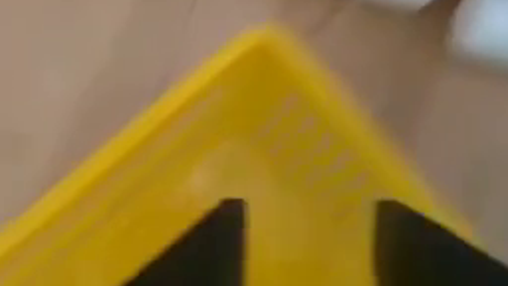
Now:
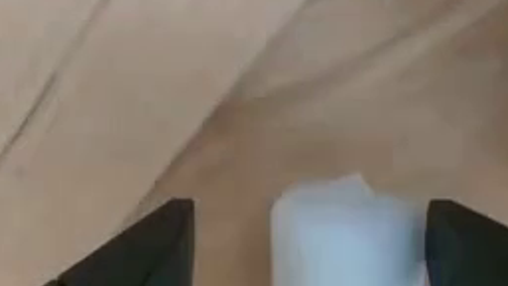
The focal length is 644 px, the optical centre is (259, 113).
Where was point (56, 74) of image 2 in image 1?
[172, 56]
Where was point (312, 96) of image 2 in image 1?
[309, 38]
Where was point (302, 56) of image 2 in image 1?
[298, 18]
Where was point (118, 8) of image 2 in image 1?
[196, 16]
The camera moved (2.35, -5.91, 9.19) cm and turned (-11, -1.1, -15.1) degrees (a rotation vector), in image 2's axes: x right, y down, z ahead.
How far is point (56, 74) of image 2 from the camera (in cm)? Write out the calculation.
Match in image 1: (172, 56)
Lens distortion: small
With the camera's turn undone = (172, 56) rotated by (11, 1.1, 15.1) degrees = (216, -91)
Disparity in y = -91 - 74 = -165 px
Pixels from centre = -91 - 113 = -204 px
Depth = (focal length × move down - pixels from centre × move ahead) / disparity = (644 × (-5.91) - (-204) × 9.19) / (-165) = (-3806.04 - (-1874.76)) / (-165) = -1931.28 / (-165) = 11.7 cm
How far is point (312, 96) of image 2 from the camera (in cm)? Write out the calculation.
Match in image 1: (309, 38)
Lens distortion: small
With the camera's turn undone = (309, 38) rotated by (11, 1.1, 15.1) degrees = (359, -72)
Disparity in y = -72 - 96 = -168 px
Pixels from centre = -72 - 113 = -185 px
Depth = (focal length × move down - pixels from centre × move ahead) / disparity = (644 × (-5.91) - (-185) × 9.19) / (-168) = (-3806.04 - (-1700.15)) / (-168) = -2105.89 / (-168) = 12.5 cm
